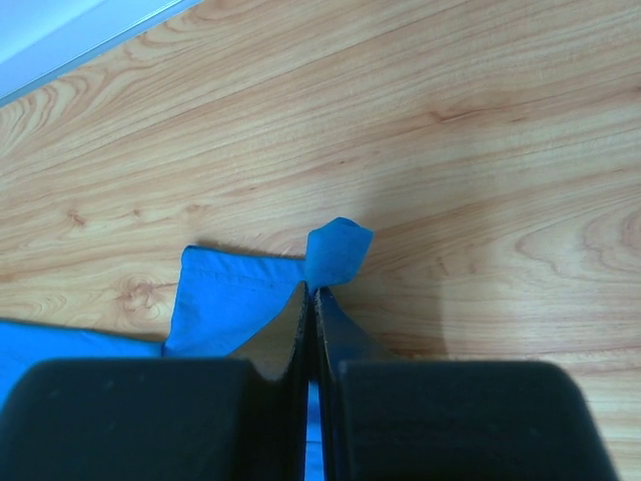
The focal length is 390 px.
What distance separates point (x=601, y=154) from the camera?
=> 0.148 m
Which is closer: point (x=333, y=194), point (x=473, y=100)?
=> point (x=473, y=100)
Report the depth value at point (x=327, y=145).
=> 0.188 m
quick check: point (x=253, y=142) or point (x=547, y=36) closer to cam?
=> point (x=547, y=36)
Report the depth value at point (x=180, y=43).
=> 0.207 m
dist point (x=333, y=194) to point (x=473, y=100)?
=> 0.074 m
